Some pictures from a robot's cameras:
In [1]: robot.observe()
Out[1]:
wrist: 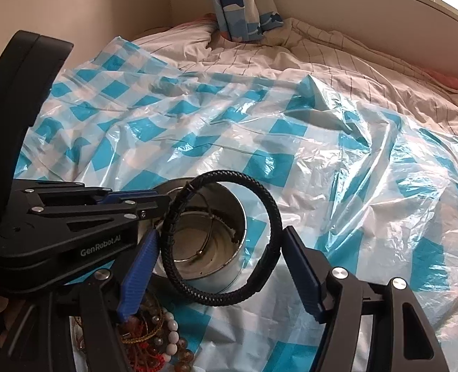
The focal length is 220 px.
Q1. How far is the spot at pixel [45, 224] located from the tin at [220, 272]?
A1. 10.8 centimeters.

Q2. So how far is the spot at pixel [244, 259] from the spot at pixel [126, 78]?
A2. 53.8 centimeters.

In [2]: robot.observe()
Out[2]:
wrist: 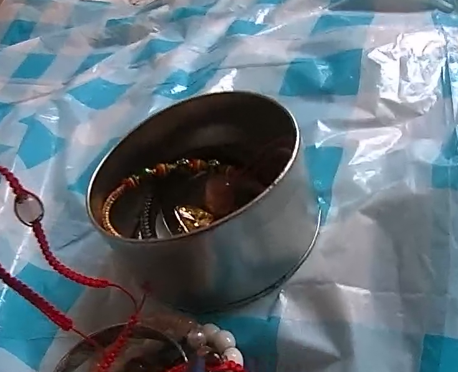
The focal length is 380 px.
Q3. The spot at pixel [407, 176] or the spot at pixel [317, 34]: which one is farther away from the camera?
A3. The spot at pixel [317, 34].

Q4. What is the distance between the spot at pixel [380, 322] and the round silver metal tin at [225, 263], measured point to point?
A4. 6.0 centimeters.

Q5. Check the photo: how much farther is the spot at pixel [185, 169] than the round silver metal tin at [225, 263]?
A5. 5.5 centimeters.

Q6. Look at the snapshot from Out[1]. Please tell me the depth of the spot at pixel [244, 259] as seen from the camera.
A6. 18.6 centimeters.

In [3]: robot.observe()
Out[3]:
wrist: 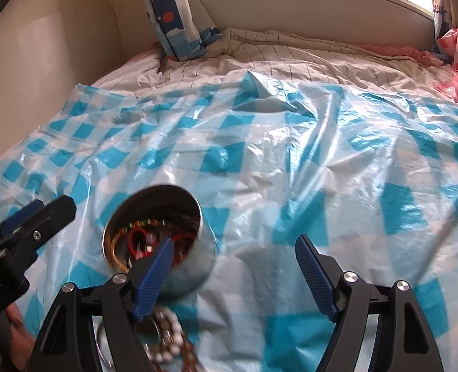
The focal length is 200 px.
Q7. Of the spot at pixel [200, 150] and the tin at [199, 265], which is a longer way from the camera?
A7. The spot at pixel [200, 150].

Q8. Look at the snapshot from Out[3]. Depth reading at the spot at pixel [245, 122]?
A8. 32.4 centimeters.

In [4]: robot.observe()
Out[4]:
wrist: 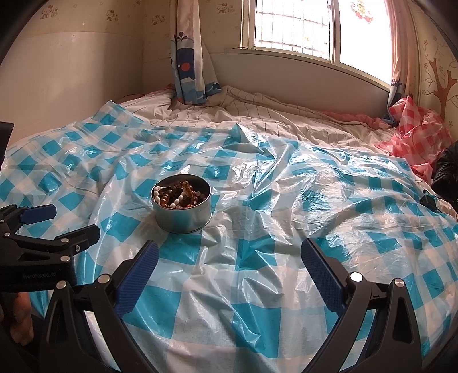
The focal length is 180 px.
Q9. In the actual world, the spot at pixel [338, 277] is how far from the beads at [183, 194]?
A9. 25.2 centimeters.

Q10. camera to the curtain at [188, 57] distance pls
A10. 77.5 centimeters.

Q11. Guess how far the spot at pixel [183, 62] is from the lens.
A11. 78.5 centimeters.

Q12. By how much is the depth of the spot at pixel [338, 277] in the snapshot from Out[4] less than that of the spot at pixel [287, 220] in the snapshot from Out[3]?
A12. 9.7 centimeters.

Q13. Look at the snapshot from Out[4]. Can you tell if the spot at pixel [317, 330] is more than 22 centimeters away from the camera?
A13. No.

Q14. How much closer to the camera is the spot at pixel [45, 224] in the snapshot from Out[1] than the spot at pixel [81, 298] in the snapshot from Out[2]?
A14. 11.8 centimeters.

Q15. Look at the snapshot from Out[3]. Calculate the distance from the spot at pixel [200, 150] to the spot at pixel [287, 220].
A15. 17.3 centimeters.

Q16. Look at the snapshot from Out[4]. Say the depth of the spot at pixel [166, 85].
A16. 93.4 centimeters.

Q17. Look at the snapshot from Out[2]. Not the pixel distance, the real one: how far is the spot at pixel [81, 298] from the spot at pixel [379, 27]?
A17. 30.5 centimeters.

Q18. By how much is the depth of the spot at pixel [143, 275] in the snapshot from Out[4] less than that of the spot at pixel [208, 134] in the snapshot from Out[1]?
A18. 24.8 centimeters.

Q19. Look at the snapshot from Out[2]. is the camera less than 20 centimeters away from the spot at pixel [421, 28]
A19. No.

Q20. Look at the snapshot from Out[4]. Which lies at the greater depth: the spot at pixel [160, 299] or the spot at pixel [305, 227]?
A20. The spot at pixel [305, 227].

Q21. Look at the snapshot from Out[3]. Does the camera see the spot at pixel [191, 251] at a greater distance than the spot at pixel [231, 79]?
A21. No.

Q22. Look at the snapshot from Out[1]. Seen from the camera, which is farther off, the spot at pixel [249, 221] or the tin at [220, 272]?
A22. The spot at pixel [249, 221].

